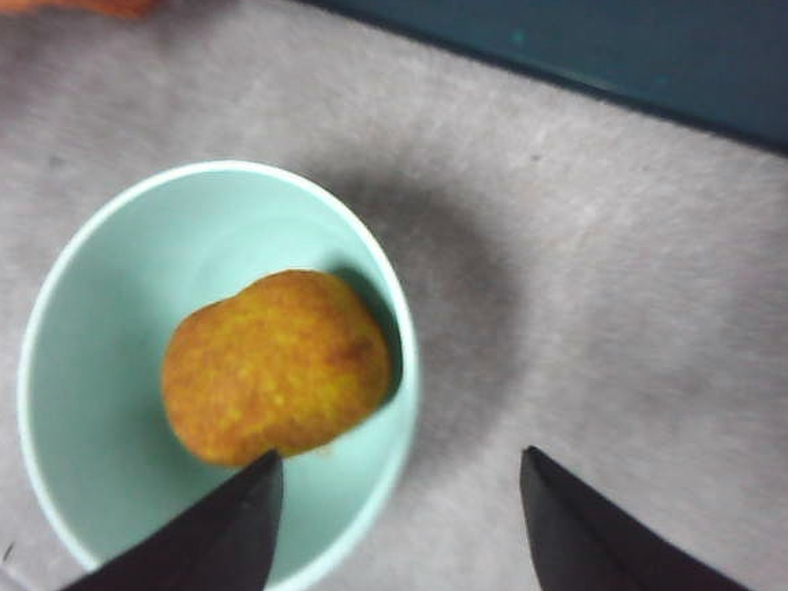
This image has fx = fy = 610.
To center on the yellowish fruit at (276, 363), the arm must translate left.
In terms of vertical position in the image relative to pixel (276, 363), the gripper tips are further down.
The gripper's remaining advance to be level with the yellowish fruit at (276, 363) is 0.051m.
